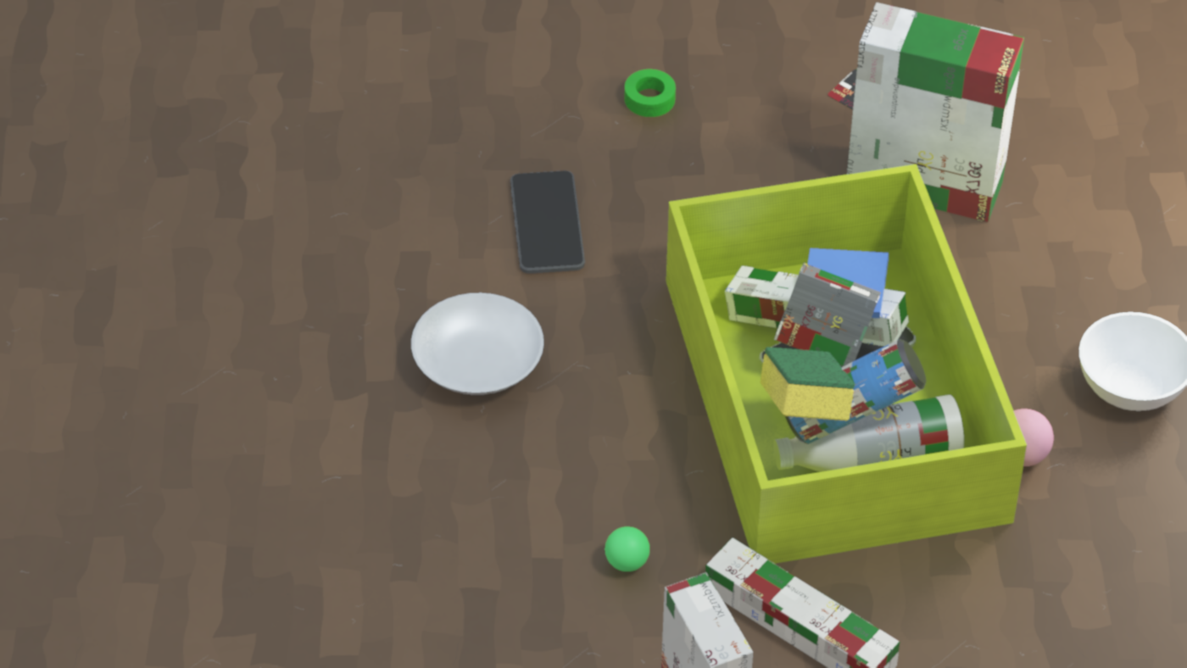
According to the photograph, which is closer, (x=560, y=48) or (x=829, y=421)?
(x=829, y=421)

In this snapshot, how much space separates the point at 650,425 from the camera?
326.1 centimetres

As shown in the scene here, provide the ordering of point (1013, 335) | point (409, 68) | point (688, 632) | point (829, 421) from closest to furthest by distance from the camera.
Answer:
point (688, 632)
point (829, 421)
point (1013, 335)
point (409, 68)

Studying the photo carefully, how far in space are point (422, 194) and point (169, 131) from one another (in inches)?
11.50

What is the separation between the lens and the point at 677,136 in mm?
3530

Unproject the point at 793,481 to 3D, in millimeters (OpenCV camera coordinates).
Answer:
(188, 139, 3060)

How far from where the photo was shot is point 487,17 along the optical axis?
11.976 feet

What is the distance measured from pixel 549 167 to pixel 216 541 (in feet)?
1.967

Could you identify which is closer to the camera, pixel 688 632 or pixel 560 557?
pixel 688 632

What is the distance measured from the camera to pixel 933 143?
133.48 inches

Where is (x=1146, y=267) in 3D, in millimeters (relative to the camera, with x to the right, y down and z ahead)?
(579, -70, 3408)

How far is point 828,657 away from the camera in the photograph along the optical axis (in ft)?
10.019

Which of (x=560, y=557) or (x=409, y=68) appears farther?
(x=409, y=68)

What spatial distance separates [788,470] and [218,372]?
587 mm

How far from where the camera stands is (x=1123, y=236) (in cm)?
343.7

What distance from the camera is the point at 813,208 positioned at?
3342 mm

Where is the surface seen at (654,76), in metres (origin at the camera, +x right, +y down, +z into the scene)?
(0.067, -0.281, 3.563)

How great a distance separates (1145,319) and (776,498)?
482 millimetres

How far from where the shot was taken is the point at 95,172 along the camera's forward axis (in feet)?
11.435

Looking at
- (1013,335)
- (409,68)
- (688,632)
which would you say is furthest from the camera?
(409,68)

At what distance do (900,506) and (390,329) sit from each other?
57.4 centimetres

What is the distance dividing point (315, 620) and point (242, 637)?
71 mm

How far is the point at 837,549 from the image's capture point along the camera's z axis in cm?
315.3
